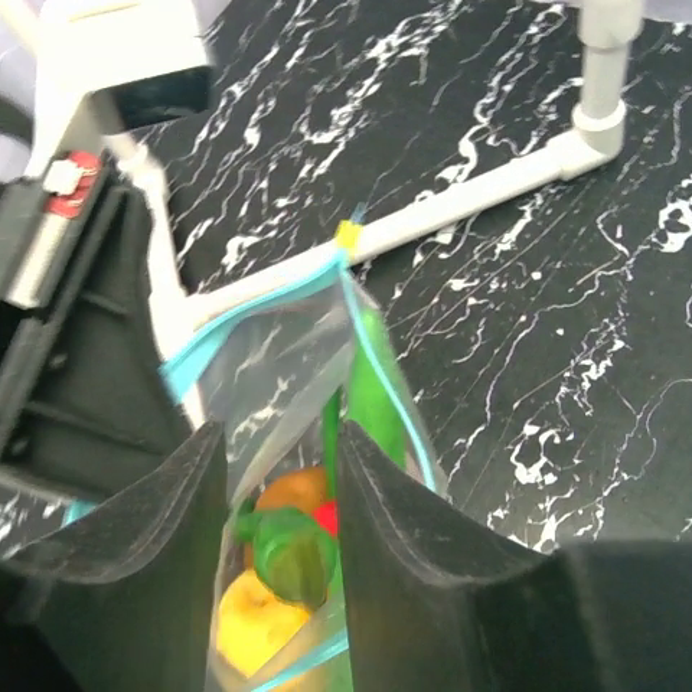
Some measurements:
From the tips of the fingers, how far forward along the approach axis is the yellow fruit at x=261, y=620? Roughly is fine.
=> That'd be 18mm.
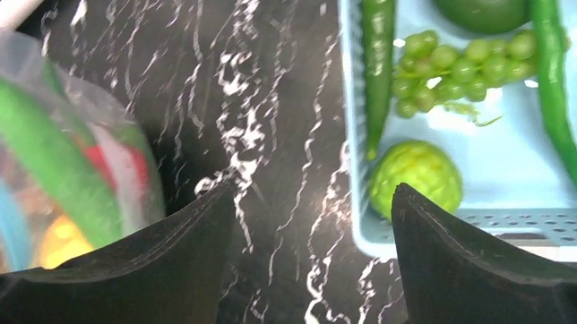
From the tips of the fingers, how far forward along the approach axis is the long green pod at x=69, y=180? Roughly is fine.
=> That'd be 52mm.
